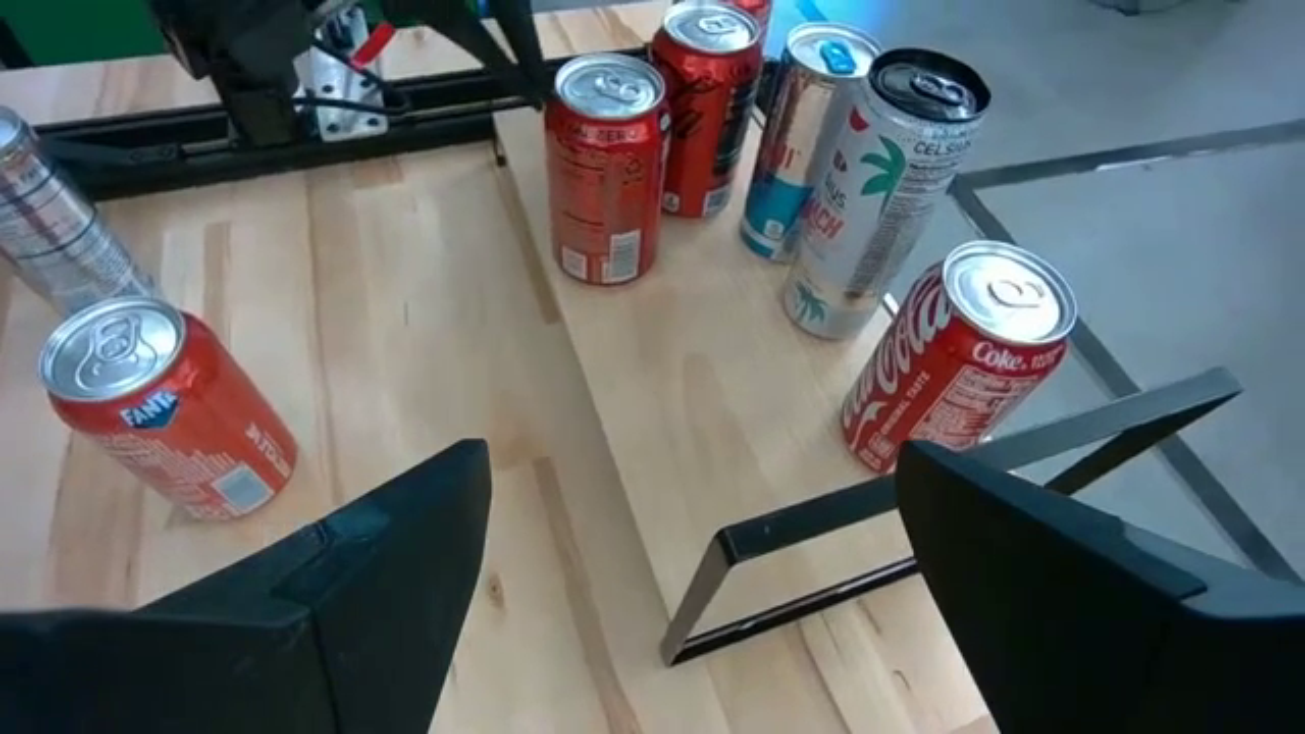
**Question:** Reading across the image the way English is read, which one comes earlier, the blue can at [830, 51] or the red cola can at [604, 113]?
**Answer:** the red cola can

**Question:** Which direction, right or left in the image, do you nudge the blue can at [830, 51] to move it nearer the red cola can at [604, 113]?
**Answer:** left

